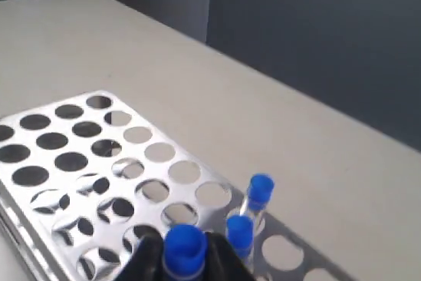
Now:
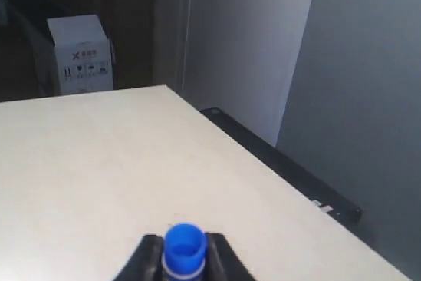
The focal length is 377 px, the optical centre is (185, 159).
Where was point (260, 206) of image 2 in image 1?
[177, 58]
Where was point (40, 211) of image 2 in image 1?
out of view
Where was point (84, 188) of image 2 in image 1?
[25, 57]
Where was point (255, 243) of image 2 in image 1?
[174, 77]
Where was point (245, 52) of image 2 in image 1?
out of view
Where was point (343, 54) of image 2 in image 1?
out of view
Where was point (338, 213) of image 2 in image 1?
hidden
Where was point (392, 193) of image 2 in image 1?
[290, 60]
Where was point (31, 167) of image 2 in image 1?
out of view
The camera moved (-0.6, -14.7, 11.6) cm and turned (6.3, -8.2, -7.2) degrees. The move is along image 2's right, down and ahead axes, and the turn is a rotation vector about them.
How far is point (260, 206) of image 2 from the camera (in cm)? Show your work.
Same point in image 1: (177, 58)
Lens distortion: small
Corrected for the turn = (177, 58) rotated by (-6.3, 8.2, 7.2) degrees = (241, 104)
Parallax in y = 104 - 206 = -102 px
Pixels from centre = 104 - 159 = -55 px
Depth = (focal length × move down - pixels from centre × move ahead) / parallax = (377 × (-14.7) - (-55) × 11.6) / (-102) = (-5541.9 - (-638)) / (-102) = -4903.9 / (-102) = 48.1 cm
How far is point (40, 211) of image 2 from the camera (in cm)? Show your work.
Same point in image 1: out of view, so can't triangulate
Depth by eye ≈ 43.9 cm
